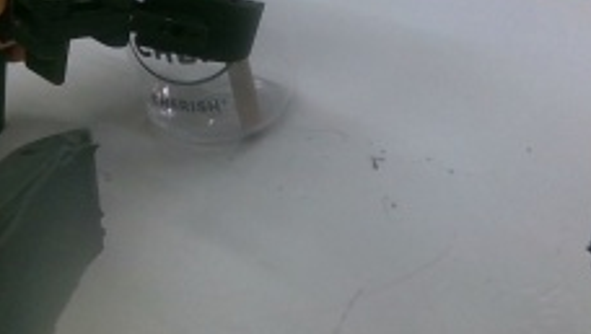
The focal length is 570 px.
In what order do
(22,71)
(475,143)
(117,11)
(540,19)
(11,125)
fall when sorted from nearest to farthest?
(117,11)
(475,143)
(11,125)
(22,71)
(540,19)

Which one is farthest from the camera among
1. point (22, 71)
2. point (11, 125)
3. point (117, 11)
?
point (22, 71)

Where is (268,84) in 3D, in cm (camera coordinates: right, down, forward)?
(-1.1, -3.4, 22.9)

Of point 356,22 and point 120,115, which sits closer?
point 120,115

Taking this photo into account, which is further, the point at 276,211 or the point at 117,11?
the point at 276,211

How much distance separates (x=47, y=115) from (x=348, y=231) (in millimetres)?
156

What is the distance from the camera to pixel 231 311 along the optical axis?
17.9 centimetres

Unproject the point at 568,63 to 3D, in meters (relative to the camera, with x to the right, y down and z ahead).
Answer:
(0.140, -0.053, 0.284)

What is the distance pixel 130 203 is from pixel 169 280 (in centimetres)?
4.2

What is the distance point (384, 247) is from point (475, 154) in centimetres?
6.5

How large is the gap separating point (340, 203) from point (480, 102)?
0.309ft

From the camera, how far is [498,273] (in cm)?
18.6

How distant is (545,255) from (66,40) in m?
0.168

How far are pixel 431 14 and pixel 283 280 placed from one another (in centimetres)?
21.0

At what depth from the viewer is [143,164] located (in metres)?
0.234

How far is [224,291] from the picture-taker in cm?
18.4

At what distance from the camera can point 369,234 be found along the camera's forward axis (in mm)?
201

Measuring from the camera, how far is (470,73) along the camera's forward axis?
11.01 inches

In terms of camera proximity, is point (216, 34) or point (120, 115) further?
point (120, 115)

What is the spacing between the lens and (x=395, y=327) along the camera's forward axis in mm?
173

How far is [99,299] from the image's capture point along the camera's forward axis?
0.184 meters

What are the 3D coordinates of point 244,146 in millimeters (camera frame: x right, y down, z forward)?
(-21, -9, 240)

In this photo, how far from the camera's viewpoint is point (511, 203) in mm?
211
